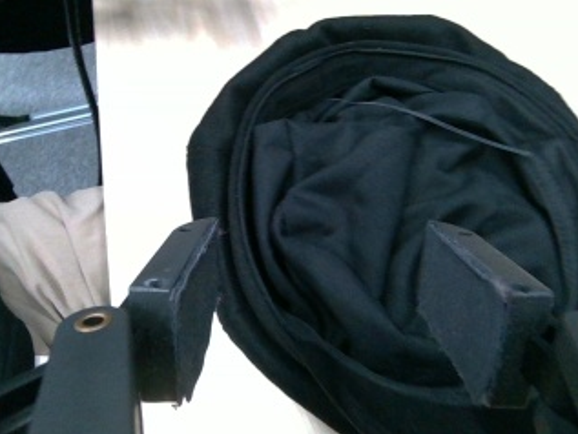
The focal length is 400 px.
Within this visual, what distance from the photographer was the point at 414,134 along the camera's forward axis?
0.193 m

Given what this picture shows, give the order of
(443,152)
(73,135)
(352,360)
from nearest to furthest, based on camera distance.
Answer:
(352,360), (443,152), (73,135)

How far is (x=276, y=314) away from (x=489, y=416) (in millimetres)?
82

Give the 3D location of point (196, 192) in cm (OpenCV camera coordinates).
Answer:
(-4.7, -1.2, 19.8)

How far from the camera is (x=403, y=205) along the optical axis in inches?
7.17

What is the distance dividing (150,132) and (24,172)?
1.118 meters

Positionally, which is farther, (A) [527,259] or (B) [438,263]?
(A) [527,259]

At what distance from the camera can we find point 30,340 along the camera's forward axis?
0.291m

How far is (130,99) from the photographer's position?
0.292 m

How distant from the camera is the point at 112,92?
0.297 m

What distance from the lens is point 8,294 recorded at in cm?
31.3

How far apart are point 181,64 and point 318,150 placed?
0.180m

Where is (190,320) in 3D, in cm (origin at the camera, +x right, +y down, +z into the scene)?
(-1.9, 2.0, 7.7)

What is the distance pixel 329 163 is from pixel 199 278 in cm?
12.0

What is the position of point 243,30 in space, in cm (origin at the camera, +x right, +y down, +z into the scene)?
(-3.8, -15.8, 33.3)

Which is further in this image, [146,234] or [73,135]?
[73,135]

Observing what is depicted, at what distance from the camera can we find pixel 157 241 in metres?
0.230

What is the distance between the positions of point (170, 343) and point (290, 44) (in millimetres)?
198

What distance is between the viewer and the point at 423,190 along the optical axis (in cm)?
18.8

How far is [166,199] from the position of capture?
246 mm

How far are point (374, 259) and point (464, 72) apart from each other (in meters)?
0.139

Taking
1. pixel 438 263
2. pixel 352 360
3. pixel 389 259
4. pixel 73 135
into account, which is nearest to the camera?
pixel 438 263

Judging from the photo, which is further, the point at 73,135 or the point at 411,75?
the point at 73,135
